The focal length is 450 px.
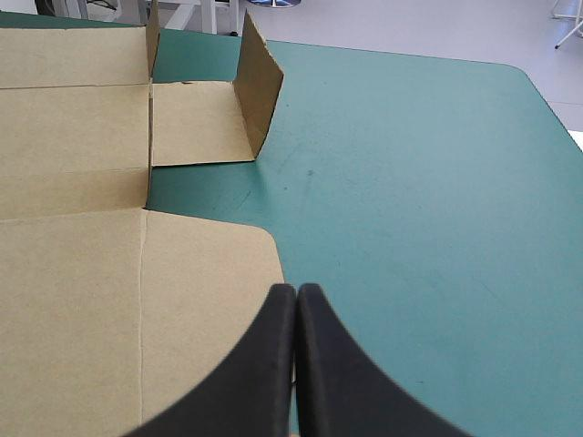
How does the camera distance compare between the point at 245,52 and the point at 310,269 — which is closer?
the point at 310,269

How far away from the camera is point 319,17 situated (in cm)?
250.9

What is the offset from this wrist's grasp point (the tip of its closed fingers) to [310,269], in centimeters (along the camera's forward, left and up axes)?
(23.4, -1.4, -2.5)

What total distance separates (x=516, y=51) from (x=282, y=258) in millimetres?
2455

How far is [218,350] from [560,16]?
10.715ft

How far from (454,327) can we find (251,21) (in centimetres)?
36.6

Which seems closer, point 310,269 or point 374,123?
point 310,269

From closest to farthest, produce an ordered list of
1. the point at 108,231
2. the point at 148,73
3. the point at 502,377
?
the point at 502,377 → the point at 108,231 → the point at 148,73

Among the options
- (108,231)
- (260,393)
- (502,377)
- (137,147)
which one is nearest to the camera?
(260,393)

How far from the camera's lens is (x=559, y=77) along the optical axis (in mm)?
2178

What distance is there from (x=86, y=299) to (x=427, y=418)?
0.30 meters

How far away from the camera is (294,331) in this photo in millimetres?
97

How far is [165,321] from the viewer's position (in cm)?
30.9

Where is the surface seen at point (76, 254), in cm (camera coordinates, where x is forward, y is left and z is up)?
(34.8, 16.4, -4.4)

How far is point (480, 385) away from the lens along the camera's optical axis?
294 mm

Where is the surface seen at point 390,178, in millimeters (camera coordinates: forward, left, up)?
(459, -102, 19)

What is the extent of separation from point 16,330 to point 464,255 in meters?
0.34

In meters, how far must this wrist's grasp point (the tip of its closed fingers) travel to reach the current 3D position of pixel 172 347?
0.20

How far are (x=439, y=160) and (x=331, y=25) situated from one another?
84.30 inches

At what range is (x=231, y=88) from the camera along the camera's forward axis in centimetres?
58.3

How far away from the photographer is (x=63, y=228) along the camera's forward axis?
0.37 metres

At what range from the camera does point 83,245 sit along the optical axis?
355 millimetres

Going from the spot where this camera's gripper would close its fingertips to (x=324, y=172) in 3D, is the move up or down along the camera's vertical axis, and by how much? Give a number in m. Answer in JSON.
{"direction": "up", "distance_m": 0.058}

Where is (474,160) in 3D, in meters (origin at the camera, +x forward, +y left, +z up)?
(0.499, -0.203, 0.040)

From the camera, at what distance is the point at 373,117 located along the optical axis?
1.824 feet

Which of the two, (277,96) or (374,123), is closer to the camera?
(277,96)

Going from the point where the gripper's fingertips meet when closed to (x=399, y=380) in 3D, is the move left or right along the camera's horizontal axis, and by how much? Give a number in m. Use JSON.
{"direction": "right", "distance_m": 0.069}
